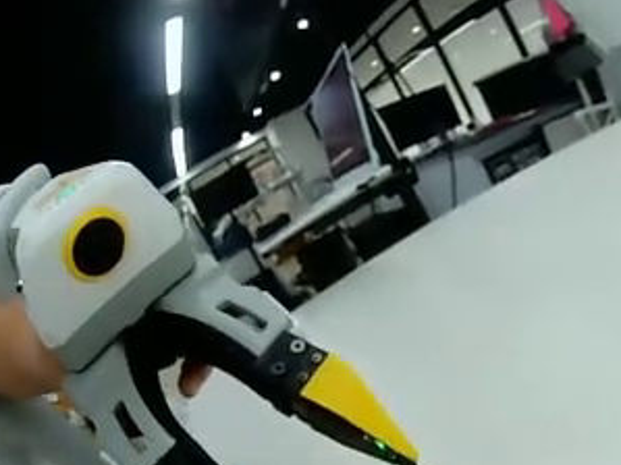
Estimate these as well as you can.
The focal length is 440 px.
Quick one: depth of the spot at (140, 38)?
It's 261.4 cm away.
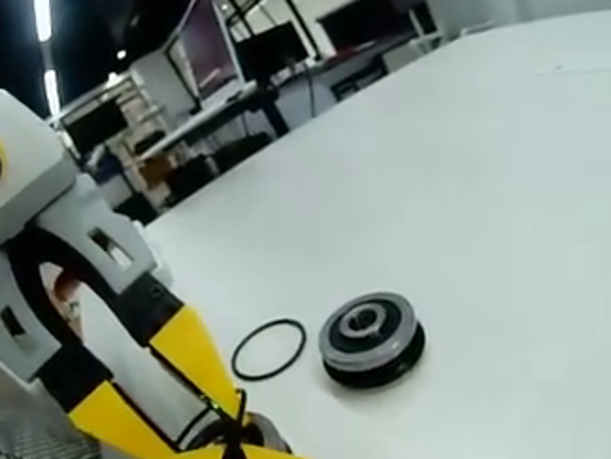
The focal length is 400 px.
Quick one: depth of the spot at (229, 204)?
It's 47.2 cm away.
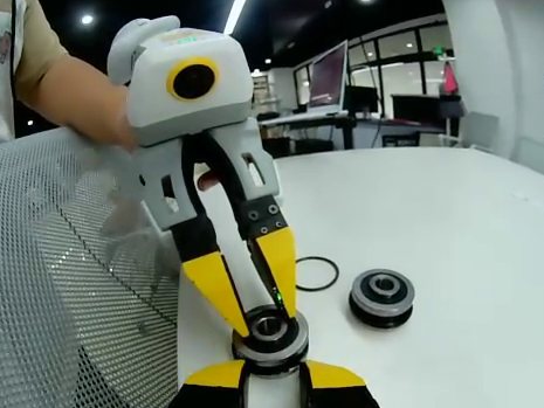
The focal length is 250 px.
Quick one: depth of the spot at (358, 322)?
It's 13.5 cm away.
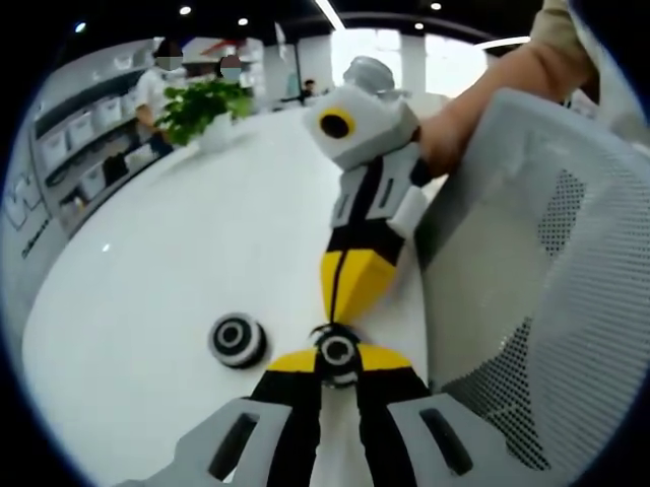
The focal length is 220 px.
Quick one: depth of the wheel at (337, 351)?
It's 12.3 cm away.
